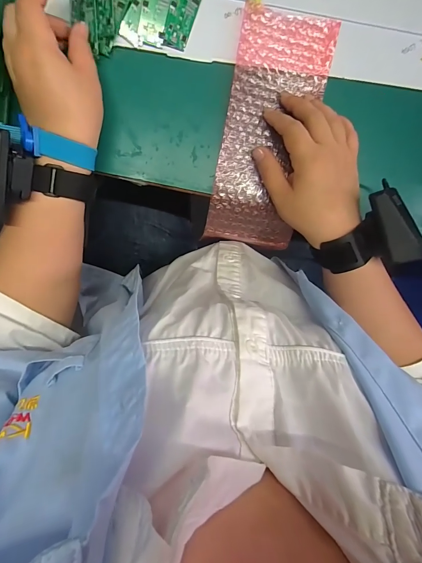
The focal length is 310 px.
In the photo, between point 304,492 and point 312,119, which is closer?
point 304,492

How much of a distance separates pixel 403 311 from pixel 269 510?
25.9cm

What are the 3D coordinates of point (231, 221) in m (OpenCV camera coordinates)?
(0.022, -0.067, 0.335)

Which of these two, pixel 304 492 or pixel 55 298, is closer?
pixel 304 492

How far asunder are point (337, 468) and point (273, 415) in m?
0.047

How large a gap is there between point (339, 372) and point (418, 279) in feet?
2.452

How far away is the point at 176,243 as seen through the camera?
1.664 ft

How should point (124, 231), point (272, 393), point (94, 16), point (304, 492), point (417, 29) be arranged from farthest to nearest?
point (124, 231), point (417, 29), point (94, 16), point (272, 393), point (304, 492)

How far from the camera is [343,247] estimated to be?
295 millimetres

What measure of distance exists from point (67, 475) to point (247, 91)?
333 mm

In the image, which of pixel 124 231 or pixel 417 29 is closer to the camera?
pixel 417 29

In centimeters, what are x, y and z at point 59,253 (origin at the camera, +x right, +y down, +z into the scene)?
(-13.9, -2.6, 28.3)

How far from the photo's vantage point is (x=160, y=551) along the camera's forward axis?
0.111m

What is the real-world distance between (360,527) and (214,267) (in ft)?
0.745

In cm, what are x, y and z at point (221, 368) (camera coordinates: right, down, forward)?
(0.7, 5.4, 19.9)

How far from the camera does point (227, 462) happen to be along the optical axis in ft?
0.507

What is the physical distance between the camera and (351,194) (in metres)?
0.297

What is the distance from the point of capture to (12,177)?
0.235 m

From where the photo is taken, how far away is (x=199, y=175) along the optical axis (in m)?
0.318

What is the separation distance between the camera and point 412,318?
1.130ft

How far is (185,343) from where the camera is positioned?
20.2 cm

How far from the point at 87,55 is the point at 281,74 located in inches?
7.27

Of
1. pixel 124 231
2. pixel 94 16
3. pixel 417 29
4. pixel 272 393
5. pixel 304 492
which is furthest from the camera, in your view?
pixel 124 231
